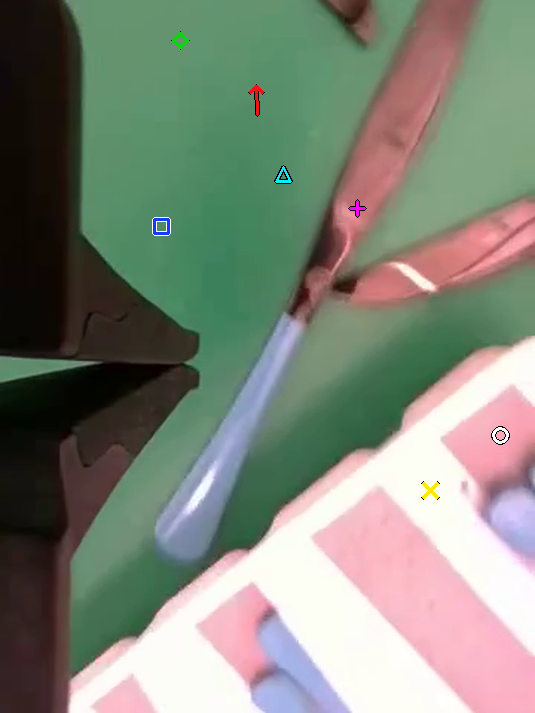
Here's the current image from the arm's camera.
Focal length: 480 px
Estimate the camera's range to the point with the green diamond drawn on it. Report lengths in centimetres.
15.2
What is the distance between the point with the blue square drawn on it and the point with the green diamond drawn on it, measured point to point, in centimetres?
6.3
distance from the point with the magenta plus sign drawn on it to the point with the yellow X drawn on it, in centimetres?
10.2
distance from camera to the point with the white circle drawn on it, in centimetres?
16.7
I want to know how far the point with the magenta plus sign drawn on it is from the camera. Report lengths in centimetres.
15.8
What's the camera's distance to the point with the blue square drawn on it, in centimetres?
16.6
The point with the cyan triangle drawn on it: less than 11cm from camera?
No
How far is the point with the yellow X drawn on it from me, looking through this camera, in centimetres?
17.3
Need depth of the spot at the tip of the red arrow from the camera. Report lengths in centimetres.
15.3
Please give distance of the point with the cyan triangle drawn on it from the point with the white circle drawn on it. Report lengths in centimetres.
11.6
